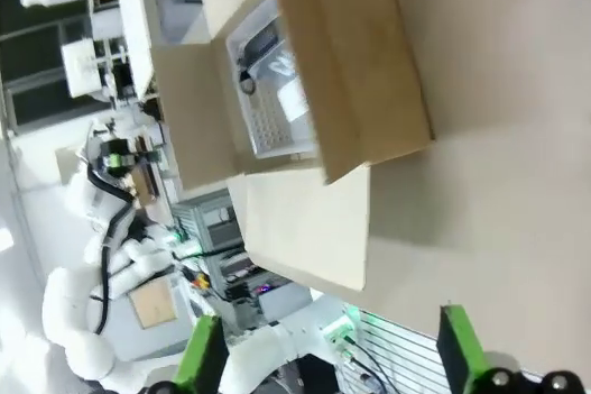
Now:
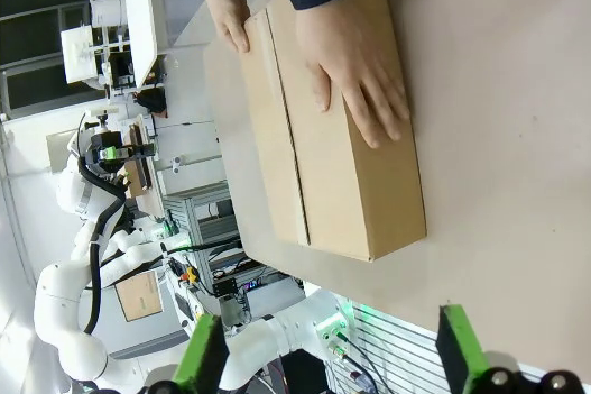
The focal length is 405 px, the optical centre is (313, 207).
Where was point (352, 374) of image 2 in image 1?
[362, 376]
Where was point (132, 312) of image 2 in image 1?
[148, 319]
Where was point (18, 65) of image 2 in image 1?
[22, 82]
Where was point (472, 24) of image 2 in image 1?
[450, 21]
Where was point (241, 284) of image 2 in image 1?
[253, 288]
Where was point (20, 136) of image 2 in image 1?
[28, 151]
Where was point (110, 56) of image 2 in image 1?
[113, 68]
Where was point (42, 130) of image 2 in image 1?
[49, 145]
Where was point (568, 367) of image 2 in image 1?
[568, 368]
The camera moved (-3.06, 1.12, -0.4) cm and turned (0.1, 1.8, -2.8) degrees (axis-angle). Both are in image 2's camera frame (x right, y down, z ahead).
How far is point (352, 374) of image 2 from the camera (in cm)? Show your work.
Match in image 1: (362, 376)
Lens distortion: too large to triangulate
Depth by eye ≈ 104.9 cm
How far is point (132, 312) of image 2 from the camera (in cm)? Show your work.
Match in image 1: (148, 319)
Lens distortion: too large to triangulate
Depth by eye ≈ 325.6 cm
